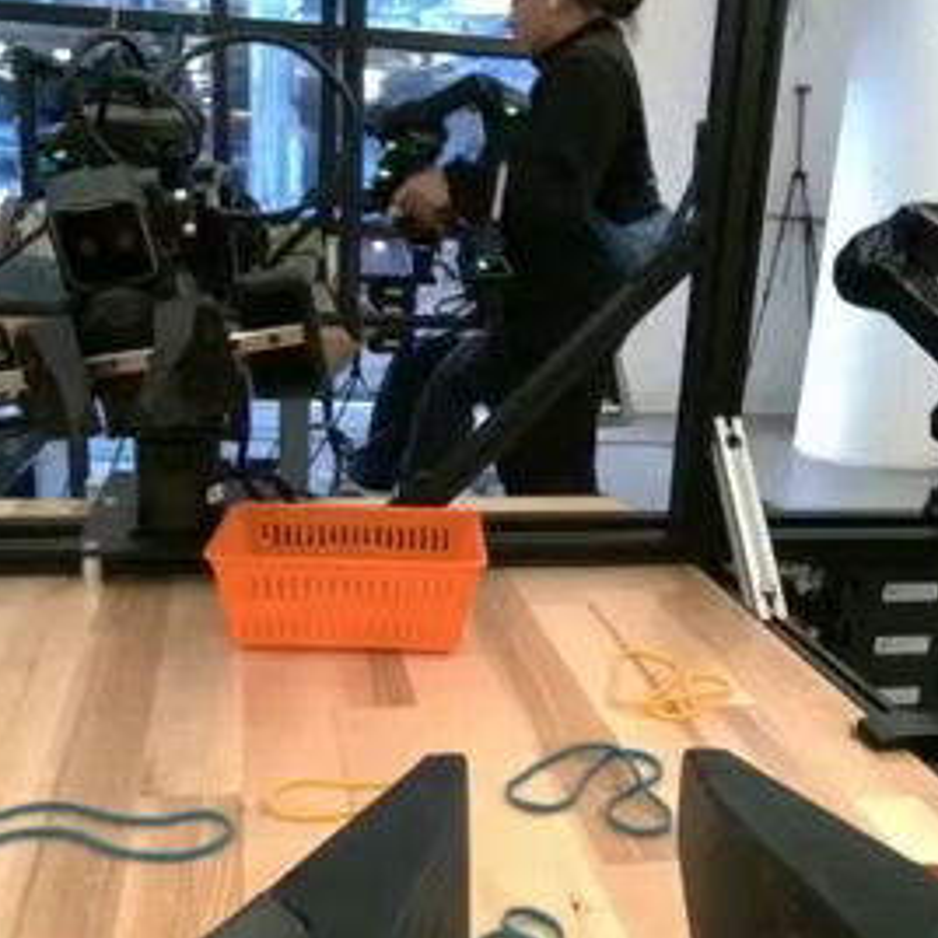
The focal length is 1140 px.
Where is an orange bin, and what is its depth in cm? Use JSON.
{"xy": [355, 579], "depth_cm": 62.1}
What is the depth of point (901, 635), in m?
0.864
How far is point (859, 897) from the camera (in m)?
0.075
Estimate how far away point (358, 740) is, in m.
0.542
